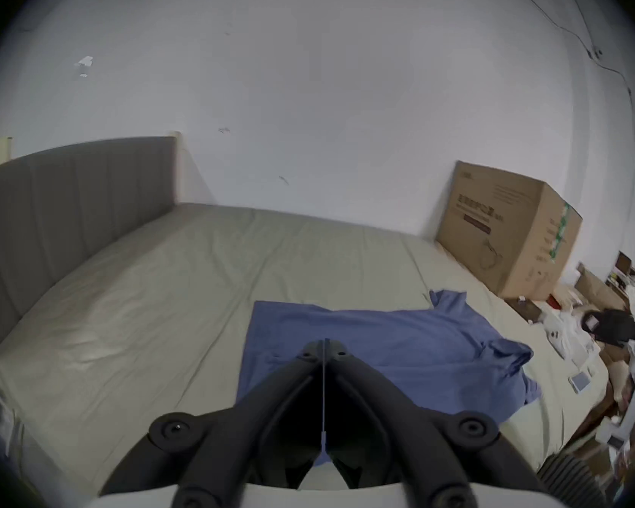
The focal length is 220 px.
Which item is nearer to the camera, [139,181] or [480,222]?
[139,181]

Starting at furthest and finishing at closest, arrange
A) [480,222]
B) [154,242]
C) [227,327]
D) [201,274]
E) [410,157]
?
[410,157] → [480,222] → [154,242] → [201,274] → [227,327]

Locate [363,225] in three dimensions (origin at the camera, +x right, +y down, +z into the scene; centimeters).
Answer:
(24.9, -15.6, 113.9)

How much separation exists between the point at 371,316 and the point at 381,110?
964mm

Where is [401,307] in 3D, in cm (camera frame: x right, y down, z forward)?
(21.5, 13.9, 52.0)

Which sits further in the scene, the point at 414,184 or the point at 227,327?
the point at 414,184

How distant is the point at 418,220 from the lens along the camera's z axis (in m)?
1.149

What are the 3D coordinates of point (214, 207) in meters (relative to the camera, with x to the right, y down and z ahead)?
(-0.526, -0.238, 1.013)

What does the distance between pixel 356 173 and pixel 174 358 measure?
103.9 centimetres

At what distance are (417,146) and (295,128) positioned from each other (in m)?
0.634

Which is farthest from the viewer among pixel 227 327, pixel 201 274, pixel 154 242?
pixel 154 242

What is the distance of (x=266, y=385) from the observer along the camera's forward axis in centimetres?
6.9

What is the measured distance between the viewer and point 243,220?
2.922 feet

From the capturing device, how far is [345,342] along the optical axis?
1.284ft

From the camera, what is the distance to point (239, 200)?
106.3 cm

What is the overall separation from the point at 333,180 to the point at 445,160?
0.649 m

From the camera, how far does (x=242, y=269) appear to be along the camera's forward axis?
1.821 ft

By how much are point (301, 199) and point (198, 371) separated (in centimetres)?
93.3

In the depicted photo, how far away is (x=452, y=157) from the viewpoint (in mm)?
985

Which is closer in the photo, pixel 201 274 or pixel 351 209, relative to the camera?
pixel 201 274

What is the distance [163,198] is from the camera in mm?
842

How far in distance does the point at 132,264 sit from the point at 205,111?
834 millimetres

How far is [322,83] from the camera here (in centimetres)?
81.7
